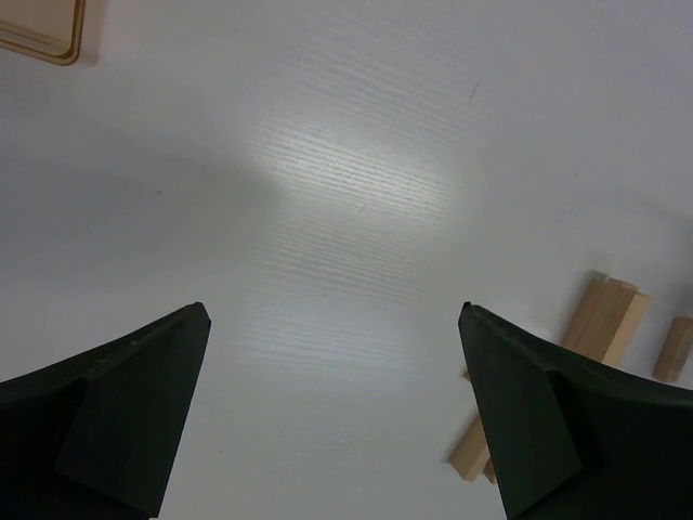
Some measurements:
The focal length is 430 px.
Quick one: depth of the amber plastic box located at [38, 27]?
198 mm.

Quick one: depth of the surface at [314, 263]?
288 mm.

Quick one: depth of the surface at [185, 153]?
238 mm.

Quick one: depth of the surface at [191, 153]?
239 mm.

Quick one: depth of the surface at [437, 360]?
357 mm.

